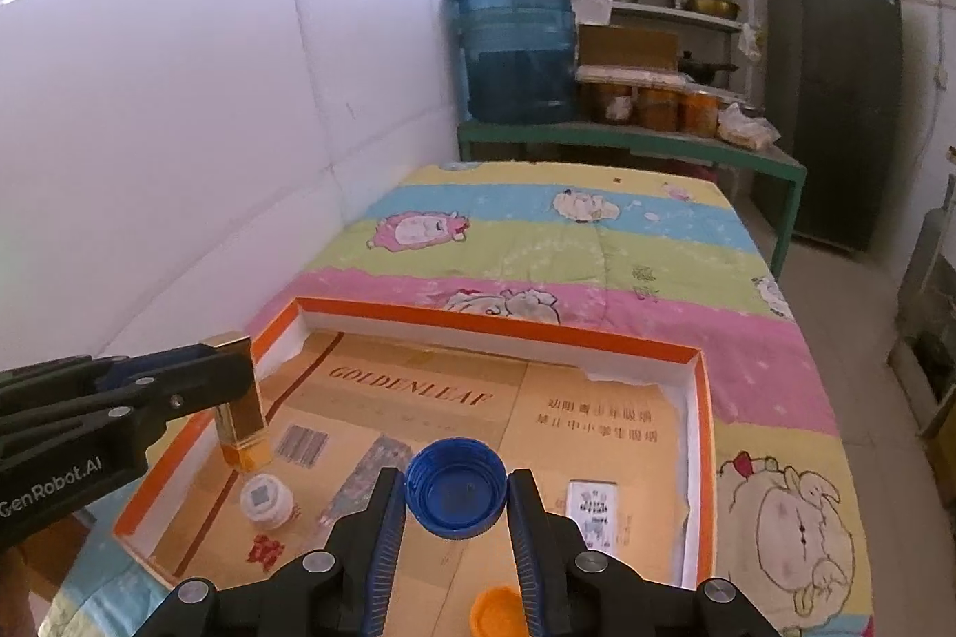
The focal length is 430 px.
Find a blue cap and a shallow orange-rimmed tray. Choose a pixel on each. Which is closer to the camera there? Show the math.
Blue cap: at (457, 478), depth ≈ 12.1 cm
Shallow orange-rimmed tray: at (361, 385), depth ≈ 28.0 cm
Comparison: 12.1 < 28.0
Closer to the camera: blue cap
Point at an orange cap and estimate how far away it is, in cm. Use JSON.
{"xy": [499, 627], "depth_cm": 15.8}
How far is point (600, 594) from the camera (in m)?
0.068
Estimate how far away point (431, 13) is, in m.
0.615
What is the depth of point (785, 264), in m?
1.296
